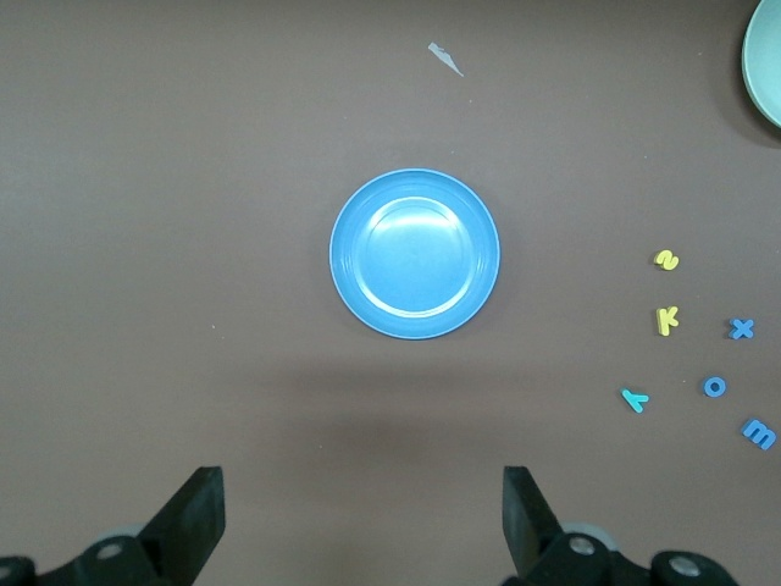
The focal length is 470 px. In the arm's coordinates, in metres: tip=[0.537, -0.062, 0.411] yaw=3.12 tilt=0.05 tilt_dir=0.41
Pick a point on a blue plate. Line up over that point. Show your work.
Blue plate: at (413, 238)
Spot straight below the gripper: (402, 313)
Error right in the picture ≈ 0.014 m
Error up in the picture ≈ 0.088 m
Picture right, in the arm's axes = (cos(yaw), sin(yaw)) = (cos(3.12), sin(3.12)) = (-1.000, 0.022)
Picture up, in the arm's axes = (-sin(yaw), cos(yaw)) = (-0.022, -1.000)
Move = error right × picture right + error up × picture up = 0.014 × (-1.000, 0.022) + 0.088 × (-0.022, -1.000) = (-0.016, -0.088) m
New position = tip + move = (0.537, -0.062) + (-0.016, -0.088) = (0.521, -0.150) m
Length of the move = √((-0.016)² + (-0.088)²) = 0.089 m
Lined up already (within 0.02 m)? 0.089 ≥ 0.02, so no
